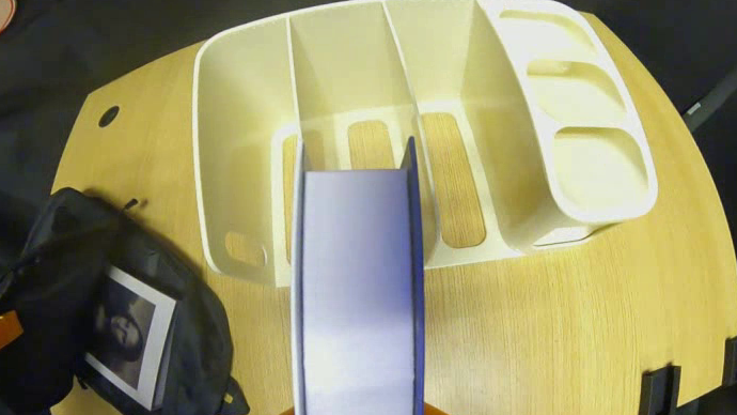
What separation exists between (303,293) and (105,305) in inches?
15.34

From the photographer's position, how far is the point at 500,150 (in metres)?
0.30

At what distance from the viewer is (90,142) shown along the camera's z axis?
499 mm

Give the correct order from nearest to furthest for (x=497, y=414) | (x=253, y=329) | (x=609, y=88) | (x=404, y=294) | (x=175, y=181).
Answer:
(x=404, y=294) → (x=609, y=88) → (x=497, y=414) → (x=253, y=329) → (x=175, y=181)

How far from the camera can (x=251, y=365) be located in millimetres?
314

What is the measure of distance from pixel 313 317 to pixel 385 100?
341 millimetres

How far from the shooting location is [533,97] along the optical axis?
0.21 meters

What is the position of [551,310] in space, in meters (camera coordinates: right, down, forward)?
(0.186, 0.108, 0.294)

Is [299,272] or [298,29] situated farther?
[298,29]

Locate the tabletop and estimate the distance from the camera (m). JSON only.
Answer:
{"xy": [574, 322], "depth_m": 0.285}

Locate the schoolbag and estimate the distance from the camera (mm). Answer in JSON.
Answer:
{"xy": [136, 333], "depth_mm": 299}

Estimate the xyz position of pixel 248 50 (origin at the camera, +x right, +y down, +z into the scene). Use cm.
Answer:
(-10.7, -17.2, 27.6)

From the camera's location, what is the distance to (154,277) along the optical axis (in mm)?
339

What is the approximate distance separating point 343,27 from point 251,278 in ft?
0.89

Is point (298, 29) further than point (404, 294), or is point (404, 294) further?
point (298, 29)

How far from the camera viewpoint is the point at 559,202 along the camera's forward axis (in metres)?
0.20

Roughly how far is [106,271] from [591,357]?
57.5cm

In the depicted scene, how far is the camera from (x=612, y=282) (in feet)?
0.97

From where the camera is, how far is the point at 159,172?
42.8cm

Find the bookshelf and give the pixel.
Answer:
[413, 119]
